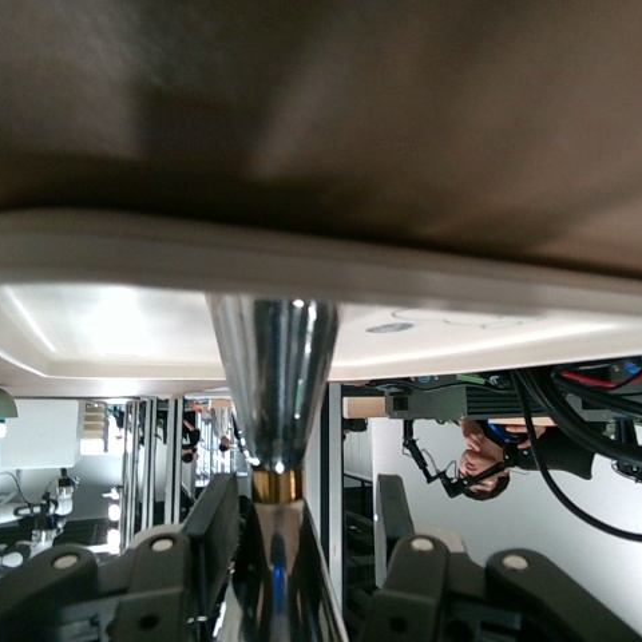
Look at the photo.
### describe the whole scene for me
The view looks upside down, with black gripper fingers at the bottom edge around a shiny metal object with a gold-colored band. A pale, smooth surface with a raised rim runs across the frame, with a brown surface above it. Behind are metal frame posts, cables, lab-style equipment and people in a bright room.

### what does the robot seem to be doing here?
It seems to be gripping or reaching for a shiny metal object at a pale tray-like surface.

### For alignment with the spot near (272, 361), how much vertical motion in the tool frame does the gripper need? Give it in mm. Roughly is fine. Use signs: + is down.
-57

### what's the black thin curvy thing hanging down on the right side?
a black cable

